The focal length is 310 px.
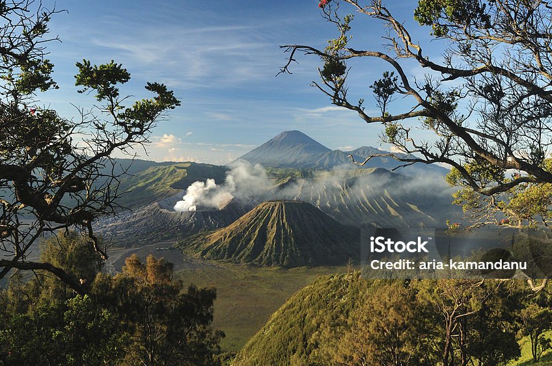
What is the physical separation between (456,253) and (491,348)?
24.7ft

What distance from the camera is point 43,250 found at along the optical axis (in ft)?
87.0

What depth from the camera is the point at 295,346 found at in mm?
49089

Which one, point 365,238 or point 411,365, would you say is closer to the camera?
point 411,365

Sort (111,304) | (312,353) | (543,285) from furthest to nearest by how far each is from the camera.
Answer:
(312,353)
(111,304)
(543,285)

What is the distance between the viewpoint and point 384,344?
1864 centimetres

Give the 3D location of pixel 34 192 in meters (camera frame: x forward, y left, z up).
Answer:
(4.10, 3.04, -0.11)

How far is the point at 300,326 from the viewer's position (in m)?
55.0

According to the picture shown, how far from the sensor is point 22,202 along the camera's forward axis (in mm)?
4209

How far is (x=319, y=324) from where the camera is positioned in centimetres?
5073

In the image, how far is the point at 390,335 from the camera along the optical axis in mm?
18486

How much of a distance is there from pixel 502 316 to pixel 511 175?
17.6 m

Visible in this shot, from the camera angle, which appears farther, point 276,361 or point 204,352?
point 276,361

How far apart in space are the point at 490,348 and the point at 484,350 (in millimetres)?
560

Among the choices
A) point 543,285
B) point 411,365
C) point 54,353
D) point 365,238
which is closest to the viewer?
point 54,353

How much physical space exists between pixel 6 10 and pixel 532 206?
625 inches

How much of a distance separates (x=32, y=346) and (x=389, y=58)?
8752mm

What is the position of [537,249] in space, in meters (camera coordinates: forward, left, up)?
(12.29, -11.13, -2.84)

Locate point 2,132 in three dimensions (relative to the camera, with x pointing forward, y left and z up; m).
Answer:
(4.08, 3.42, 0.63)

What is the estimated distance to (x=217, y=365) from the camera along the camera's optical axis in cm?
2034

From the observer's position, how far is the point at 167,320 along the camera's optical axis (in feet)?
57.1

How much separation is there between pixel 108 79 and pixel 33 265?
5.96 metres
